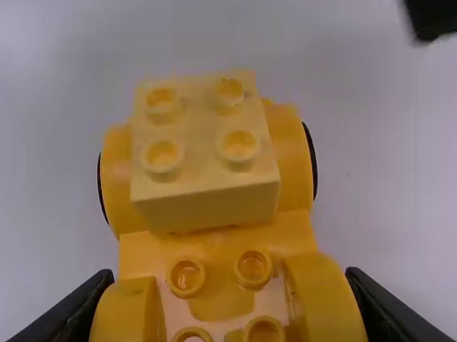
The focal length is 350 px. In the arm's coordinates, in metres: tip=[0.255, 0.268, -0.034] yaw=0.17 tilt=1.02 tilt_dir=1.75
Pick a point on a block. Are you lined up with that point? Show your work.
Block: at (205, 172)
Spot straight below the gripper: (231, 288)
Error right in the picture: about -0.004 m
Error up in the picture: about 0.018 m
Picture right, in the arm's axes = (cos(yaw), sin(yaw)) = (cos(0.17), sin(0.17)) = (0.986, 0.169)
Picture up, in the arm's axes = (-sin(yaw), cos(yaw)) = (-0.169, 0.986)
Move = error right * picture right + error up * picture up = -0.004 * (0.986, 0.169) + 0.018 * (-0.169, 0.986) = (-0.007, 0.017) m
New position = tip + move = (0.255, 0.268) + (-0.007, 0.017) = (0.248, 0.285) m
Length of the move = sqrt((-0.007)^2 + 0.017^2) = 0.018 m
Lined up (within 0.02 m)? 0.018 < 0.02, so yes
